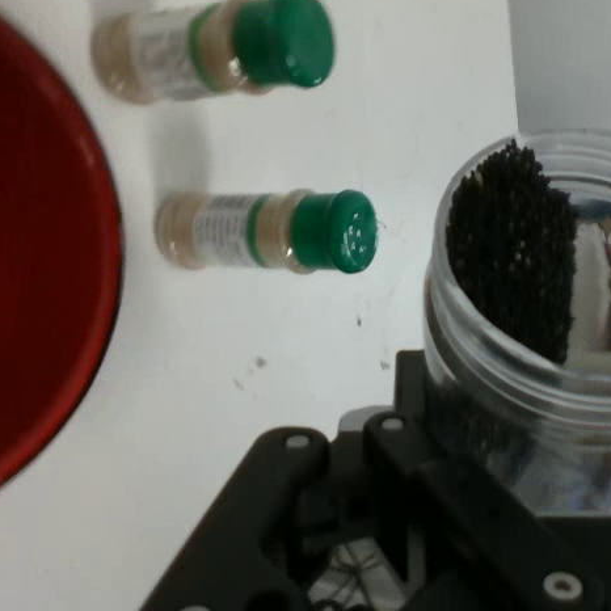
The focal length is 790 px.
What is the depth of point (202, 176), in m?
0.40
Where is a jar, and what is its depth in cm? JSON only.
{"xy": [248, 43], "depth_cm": 29.8}
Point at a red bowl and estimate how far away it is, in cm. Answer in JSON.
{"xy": [58, 234], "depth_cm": 28.0}
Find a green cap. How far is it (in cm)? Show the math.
Position in the image: (282, 37)
Edge pixels: (232, 38), (332, 38)
Span in pixels = 332 - 232 = 100 px
Actual span ≈ 3.8 cm
Distance from the camera = focal length × actual span / span in pixels = 790 × 3.8 / 100 = 30.0 cm
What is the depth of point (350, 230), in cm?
33.3
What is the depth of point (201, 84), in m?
0.32
